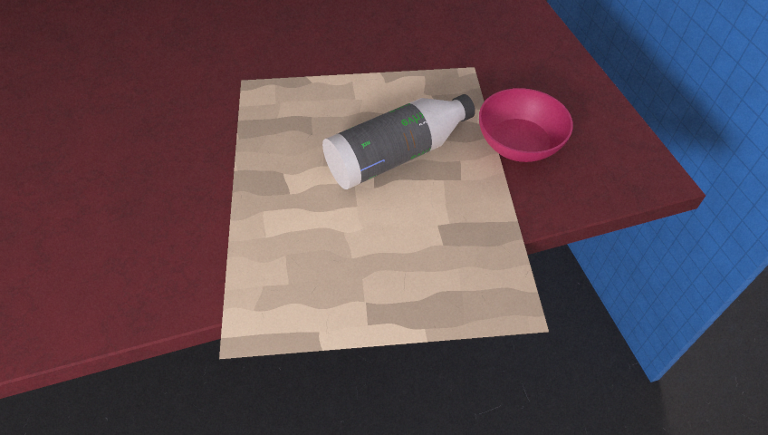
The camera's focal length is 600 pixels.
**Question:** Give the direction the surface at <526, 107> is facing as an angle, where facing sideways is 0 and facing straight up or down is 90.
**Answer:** 33 degrees

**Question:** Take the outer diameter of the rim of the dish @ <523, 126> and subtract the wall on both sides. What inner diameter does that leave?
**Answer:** 10.4 cm

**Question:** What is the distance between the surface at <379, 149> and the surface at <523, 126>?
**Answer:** 20.3 cm

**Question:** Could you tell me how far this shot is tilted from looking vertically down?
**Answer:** 37 degrees

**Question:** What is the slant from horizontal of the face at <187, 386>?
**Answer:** 0 degrees

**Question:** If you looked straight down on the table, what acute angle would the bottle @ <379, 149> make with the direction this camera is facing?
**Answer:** 58 degrees

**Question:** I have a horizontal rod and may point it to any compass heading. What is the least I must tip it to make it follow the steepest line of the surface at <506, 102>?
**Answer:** 63 degrees

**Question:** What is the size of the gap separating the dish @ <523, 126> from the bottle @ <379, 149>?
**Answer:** 0.5 cm

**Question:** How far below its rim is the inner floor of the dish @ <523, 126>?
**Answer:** 3.3 cm

